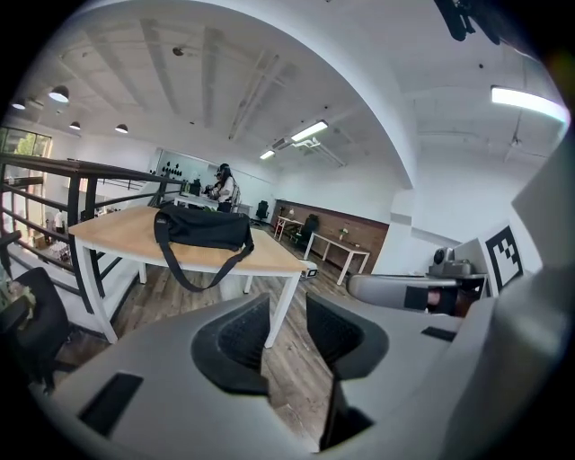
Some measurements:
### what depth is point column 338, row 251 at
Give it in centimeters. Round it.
The depth is 340 centimeters.

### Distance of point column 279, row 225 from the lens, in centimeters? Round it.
475 centimeters from the camera.

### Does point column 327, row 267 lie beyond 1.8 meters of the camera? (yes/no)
yes

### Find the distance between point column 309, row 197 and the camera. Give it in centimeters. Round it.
The depth is 459 centimeters.

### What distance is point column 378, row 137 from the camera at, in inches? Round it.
91 inches.

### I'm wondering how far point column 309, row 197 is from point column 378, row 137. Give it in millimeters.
roughly 2760 millimeters

